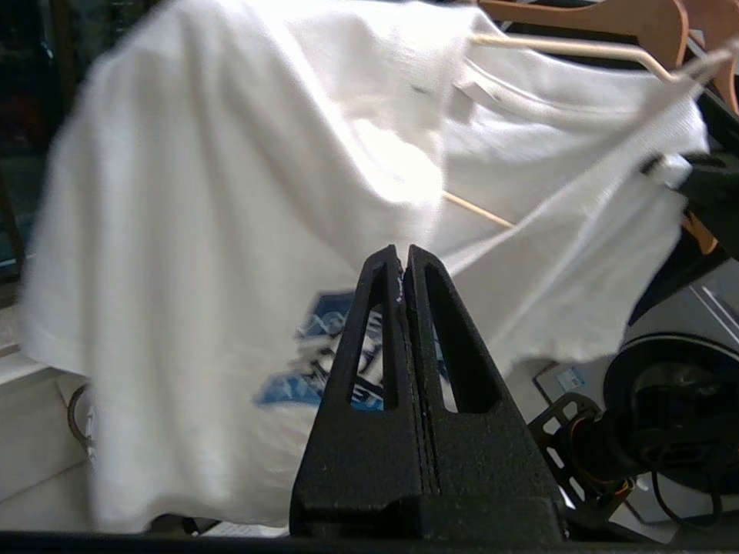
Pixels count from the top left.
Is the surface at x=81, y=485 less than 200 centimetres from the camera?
Yes.
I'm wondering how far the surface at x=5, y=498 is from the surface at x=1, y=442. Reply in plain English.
About 14.4 centimetres apart.
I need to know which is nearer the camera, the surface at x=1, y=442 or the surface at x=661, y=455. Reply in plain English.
The surface at x=661, y=455.
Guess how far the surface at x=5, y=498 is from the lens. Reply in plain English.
Close to 114.4 centimetres.
